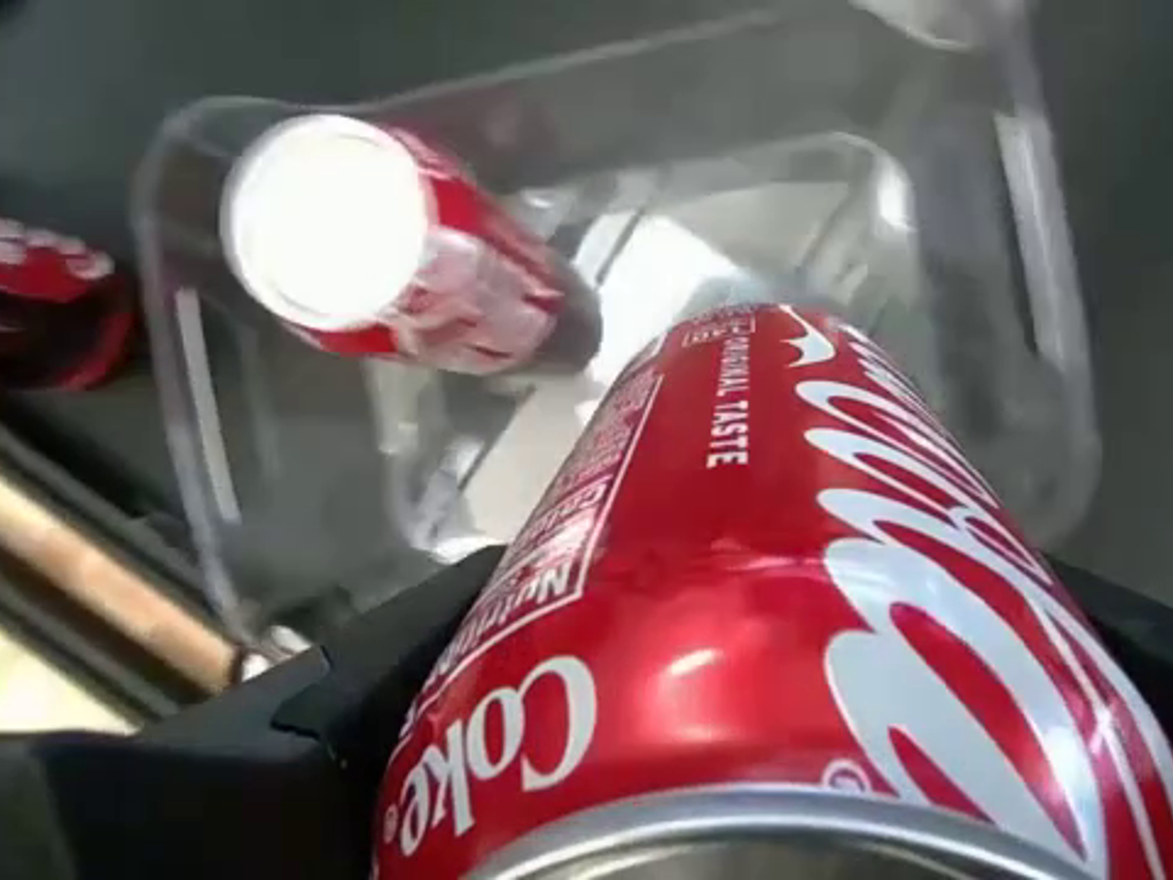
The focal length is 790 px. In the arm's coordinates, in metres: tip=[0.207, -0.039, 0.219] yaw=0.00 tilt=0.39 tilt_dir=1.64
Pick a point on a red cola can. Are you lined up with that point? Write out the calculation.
Red cola can: pixel (13, 301)
Going straight down, the gripper lands at: (752, 584)
Error right in the picture ≈ -0.254 m
Error up in the picture ≈ 0.077 m
Picture right, in the arm's axes = (cos(yaw), sin(yaw)) = (cos(0.00), sin(0.00)) = (1.000, 0.000)
Picture up, in the arm's axes = (-sin(yaw), cos(yaw)) = (0.000, 1.000)
Move = error right × picture right + error up × picture up = -0.254 × (1.000, 0.000) + 0.077 × (0.000, 1.000) = (-0.254, 0.077) m
Goal = tip + move = (0.207, -0.039) + (-0.254, 0.077) = (-0.047, 0.038) m
Length of the move = √((-0.254)² + 0.077²) = 0.265 m
Lined up (within 0.02 m)? 0.265 ≥ 0.02, so no
